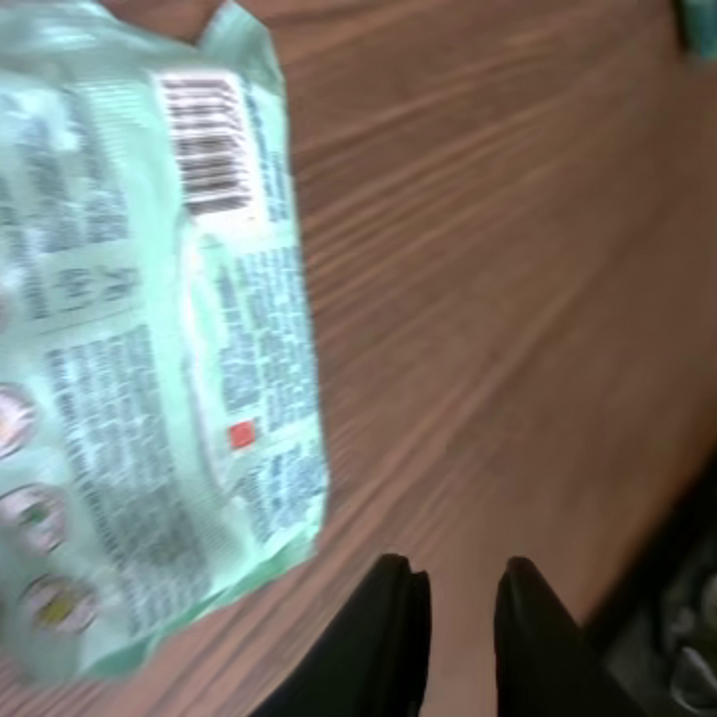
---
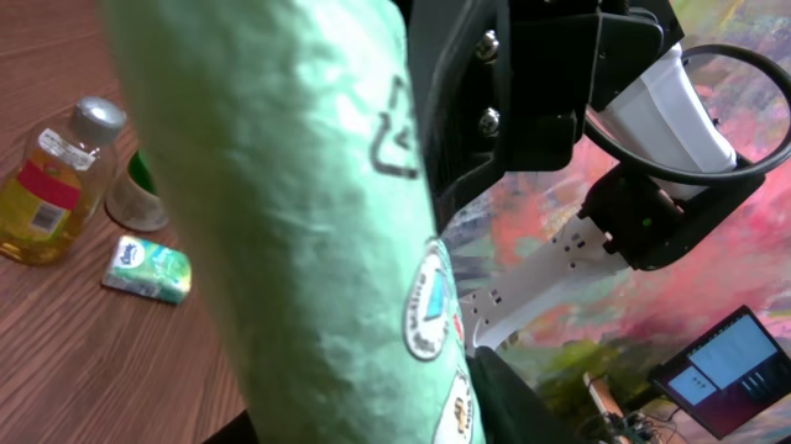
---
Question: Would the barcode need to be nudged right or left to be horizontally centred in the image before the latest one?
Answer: right

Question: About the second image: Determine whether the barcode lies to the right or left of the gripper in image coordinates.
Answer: left

